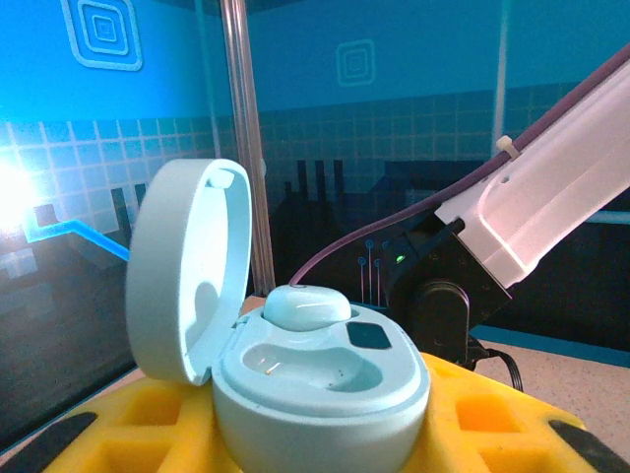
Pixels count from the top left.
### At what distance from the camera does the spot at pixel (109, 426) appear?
5.7 cm

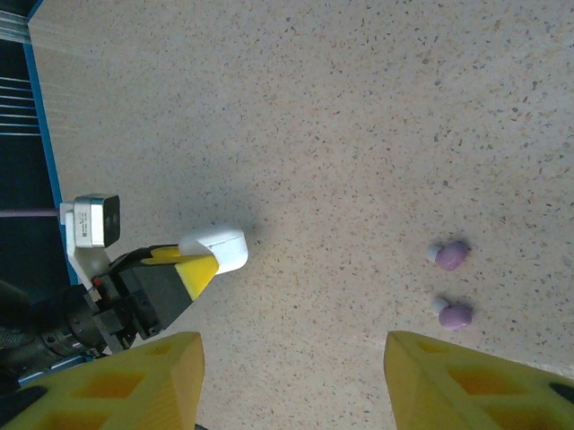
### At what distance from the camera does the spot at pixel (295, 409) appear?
36.3 cm

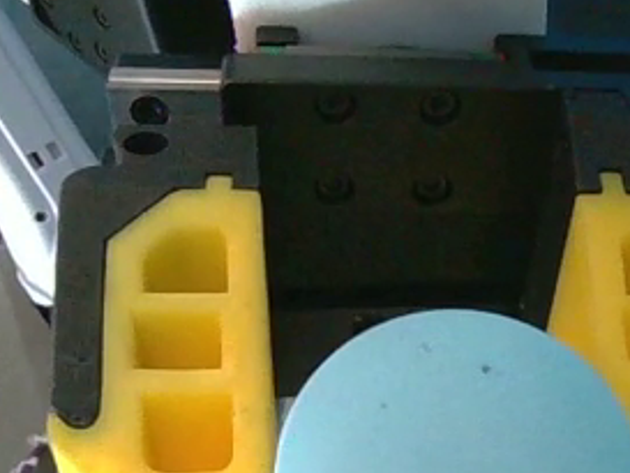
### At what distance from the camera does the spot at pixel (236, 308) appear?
11.7 cm

